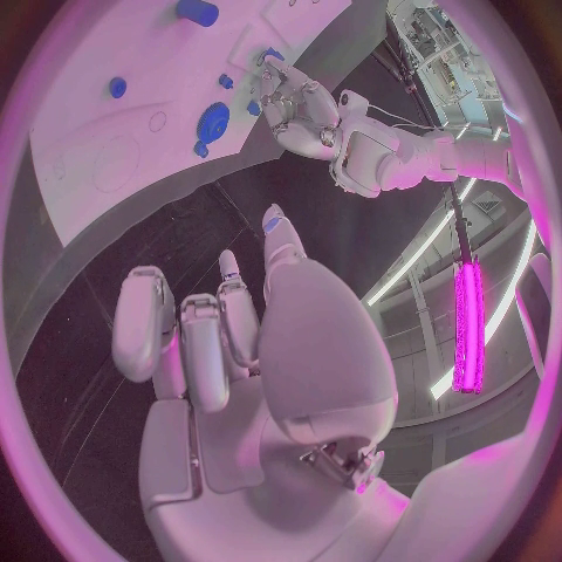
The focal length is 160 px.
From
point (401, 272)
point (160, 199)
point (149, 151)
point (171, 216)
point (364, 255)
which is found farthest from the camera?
point (401, 272)

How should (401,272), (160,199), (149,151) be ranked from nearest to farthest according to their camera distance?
(149,151) → (160,199) → (401,272)

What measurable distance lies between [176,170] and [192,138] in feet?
0.178

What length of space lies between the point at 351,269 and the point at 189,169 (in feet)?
3.982

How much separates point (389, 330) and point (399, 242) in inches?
71.66

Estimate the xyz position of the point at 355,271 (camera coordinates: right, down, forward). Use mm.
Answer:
(642, -64, 1180)

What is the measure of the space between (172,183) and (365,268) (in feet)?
4.296

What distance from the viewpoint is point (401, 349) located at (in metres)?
2.159

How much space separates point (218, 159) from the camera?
31.4 centimetres

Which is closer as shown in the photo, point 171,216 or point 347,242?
point 171,216

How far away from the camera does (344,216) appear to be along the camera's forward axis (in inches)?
39.75

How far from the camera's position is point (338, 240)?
1.089 meters

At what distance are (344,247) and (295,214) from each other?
16.58 inches

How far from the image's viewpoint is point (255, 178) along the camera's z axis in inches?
36.50

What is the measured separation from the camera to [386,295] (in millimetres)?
2354

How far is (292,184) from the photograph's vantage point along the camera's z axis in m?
0.944

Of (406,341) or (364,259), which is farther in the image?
(406,341)

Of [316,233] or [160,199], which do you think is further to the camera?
[316,233]

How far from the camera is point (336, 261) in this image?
3.801 feet

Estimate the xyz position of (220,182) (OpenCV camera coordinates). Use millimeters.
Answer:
(-345, -497, 882)

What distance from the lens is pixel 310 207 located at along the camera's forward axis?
3.300 ft

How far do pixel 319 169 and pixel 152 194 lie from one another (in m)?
0.951

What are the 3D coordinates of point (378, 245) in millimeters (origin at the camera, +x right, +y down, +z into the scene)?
(807, -224, 1072)
